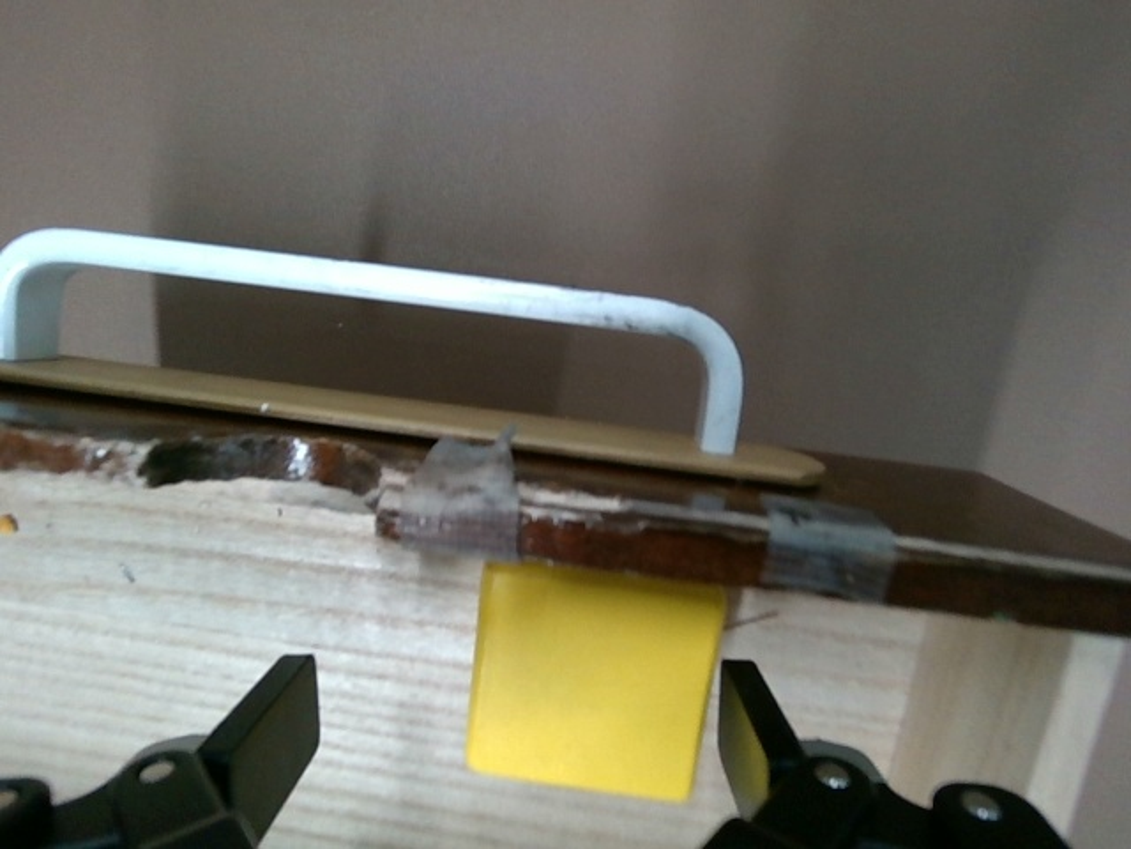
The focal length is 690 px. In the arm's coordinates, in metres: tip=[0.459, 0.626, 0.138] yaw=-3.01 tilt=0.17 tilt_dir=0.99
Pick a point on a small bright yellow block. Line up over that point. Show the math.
Small bright yellow block: pixel (594, 662)
Going straight down, the gripper lands at: (524, 676)
Error right in the image: about 0.018 m
Error up in the image: about 0.014 m
Image right, in the arm's axes = (cos(yaw), sin(yaw)) = (cos(-3.01), sin(-3.01)) = (-0.991, -0.131)
Image up, in the arm's axes = (-sin(yaw), cos(yaw)) = (0.131, -0.991)
Move = error right * image right + error up * image up = 0.018 * (-0.991, -0.131) + 0.014 * (0.131, -0.991) = (-0.016, -0.016) m
Target = tip + move = (0.459, 0.626) + (-0.016, -0.016) = (0.443, 0.610) m
Distance to move = sqrt((-0.016)^2 + (-0.016)^2) = 0.023 m
Lined up before the move (within 0.02 m)? 0.023 >= 0.02, so no
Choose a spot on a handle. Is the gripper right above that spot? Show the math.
Handle: pixel (41, 260)
Going straight down, the gripper lands at: (524, 676)
Error right in the image: about -0.103 m
Error up in the image: about 0.098 m
Image right, in the arm's axes = (cos(yaw), sin(yaw)) = (cos(-3.01), sin(-3.01)) = (-0.991, -0.131)
Image up, in the arm's axes = (-sin(yaw), cos(yaw)) = (0.131, -0.991)
Move = error right * image right + error up * image up = -0.103 * (-0.991, -0.131) + 0.098 * (0.131, -0.991) = (0.115, -0.084) m
Target = tip + move = (0.459, 0.626) + (0.115, -0.084) = (0.574, 0.542) m
Distance to move = sqrt(0.115^2 + (-0.084)^2) = 0.142 m
Lined up (within 0.02 m)? 0.142 >= 0.02, so no
